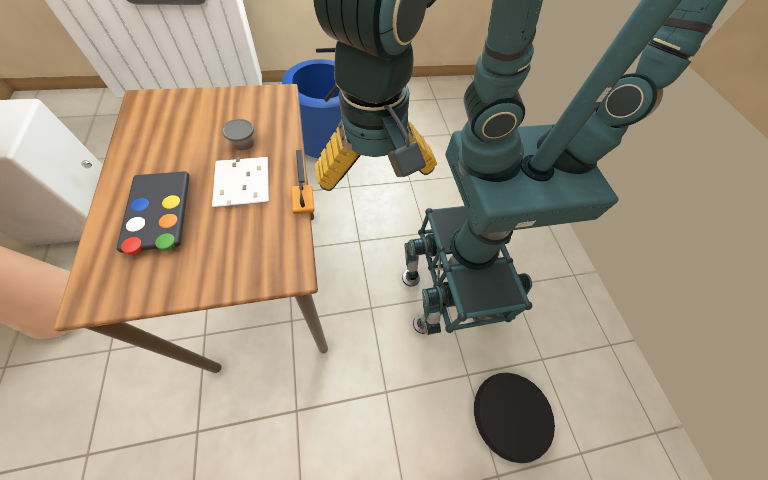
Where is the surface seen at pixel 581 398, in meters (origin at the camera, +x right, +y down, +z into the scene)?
(0.943, 0.757, 1.511)

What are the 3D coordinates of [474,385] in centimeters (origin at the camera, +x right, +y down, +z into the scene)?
(42.8, 68.8, 149.6)

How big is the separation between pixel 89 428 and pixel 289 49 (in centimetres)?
240.8

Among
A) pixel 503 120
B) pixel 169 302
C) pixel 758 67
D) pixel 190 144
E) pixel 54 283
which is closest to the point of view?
pixel 503 120

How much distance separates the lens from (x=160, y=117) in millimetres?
1021

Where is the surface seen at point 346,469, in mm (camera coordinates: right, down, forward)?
(-153, 937, 1293)

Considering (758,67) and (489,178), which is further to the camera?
(758,67)

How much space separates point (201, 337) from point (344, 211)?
38.71 inches

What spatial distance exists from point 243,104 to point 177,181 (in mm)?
380

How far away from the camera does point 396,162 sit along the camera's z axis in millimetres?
272

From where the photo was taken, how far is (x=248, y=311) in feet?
5.155

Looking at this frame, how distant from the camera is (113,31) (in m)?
1.615

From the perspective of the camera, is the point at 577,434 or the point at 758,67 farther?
the point at 758,67

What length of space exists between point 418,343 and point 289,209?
1004 mm

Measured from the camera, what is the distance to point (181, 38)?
1700 millimetres

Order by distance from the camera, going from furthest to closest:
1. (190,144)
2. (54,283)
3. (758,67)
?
(758,67)
(54,283)
(190,144)

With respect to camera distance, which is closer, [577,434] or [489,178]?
[489,178]

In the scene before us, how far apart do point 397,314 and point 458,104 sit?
1.792m

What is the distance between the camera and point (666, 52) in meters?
0.667

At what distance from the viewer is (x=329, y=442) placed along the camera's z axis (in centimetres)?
133.3

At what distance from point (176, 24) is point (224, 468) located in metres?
2.108

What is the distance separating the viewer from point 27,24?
1.871m

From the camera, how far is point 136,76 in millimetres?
1821
